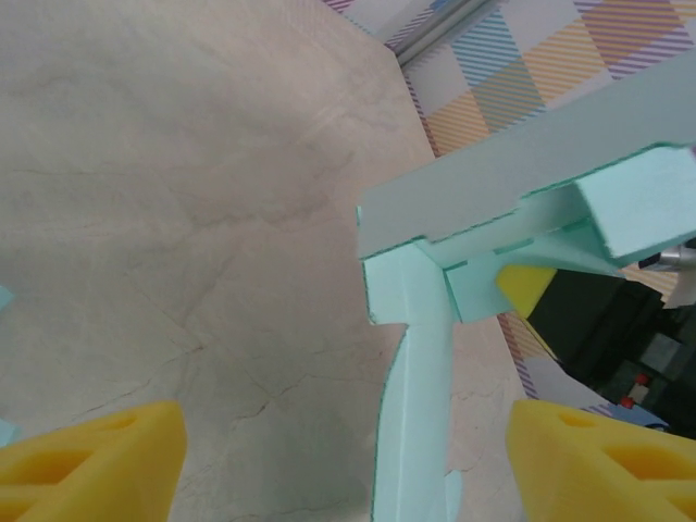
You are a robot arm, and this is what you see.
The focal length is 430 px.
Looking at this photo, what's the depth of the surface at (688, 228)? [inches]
Looks like 5in.
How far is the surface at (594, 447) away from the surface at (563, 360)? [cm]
I get 20cm.
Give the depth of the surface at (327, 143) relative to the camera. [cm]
The camera is 44cm from the surface at (327, 143).
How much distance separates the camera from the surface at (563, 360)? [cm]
Roughly 25cm from the viewpoint.
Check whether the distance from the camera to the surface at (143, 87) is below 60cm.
Yes
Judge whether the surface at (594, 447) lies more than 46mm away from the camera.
Yes
